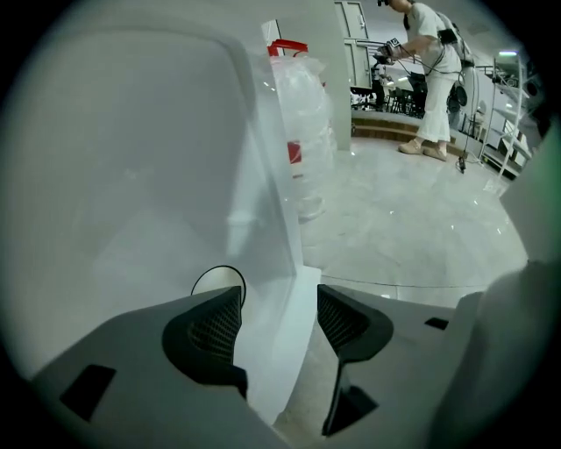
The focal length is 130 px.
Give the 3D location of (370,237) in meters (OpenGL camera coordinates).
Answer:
(0.262, -0.043, -0.344)

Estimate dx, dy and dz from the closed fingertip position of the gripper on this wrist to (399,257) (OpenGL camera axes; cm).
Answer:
(30.8, -4.0, -16.8)

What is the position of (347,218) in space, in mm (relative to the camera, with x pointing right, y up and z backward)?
(222, 13, -413)

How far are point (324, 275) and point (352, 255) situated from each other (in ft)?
0.31

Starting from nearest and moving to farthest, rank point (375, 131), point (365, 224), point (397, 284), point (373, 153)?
point (397, 284) → point (365, 224) → point (373, 153) → point (375, 131)

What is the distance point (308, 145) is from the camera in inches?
12.08

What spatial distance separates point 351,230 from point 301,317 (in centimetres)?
29.1

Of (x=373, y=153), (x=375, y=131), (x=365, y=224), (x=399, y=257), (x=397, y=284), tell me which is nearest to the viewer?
(x=397, y=284)

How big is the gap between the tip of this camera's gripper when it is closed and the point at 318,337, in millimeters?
195

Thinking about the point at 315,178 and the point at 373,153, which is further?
the point at 373,153

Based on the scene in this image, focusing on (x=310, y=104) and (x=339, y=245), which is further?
(x=339, y=245)

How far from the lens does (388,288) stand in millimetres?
234

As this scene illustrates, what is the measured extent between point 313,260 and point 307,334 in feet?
0.60

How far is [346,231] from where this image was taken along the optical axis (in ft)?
1.23

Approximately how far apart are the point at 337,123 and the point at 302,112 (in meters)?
0.84

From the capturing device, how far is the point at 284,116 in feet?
0.83

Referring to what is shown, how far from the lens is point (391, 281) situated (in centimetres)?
24.3

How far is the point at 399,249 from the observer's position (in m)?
0.29

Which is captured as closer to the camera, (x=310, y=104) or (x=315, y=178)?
(x=310, y=104)

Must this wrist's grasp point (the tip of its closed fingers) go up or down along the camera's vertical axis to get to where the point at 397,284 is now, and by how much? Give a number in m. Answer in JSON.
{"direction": "down", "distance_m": 0.092}

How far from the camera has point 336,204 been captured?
474mm

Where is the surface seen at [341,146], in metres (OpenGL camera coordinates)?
(0.489, 0.620, -0.928)

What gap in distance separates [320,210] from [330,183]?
0.750 ft

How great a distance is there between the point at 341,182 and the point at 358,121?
5.363 ft

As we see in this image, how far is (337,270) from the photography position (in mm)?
299

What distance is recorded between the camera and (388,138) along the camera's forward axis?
1.18 meters
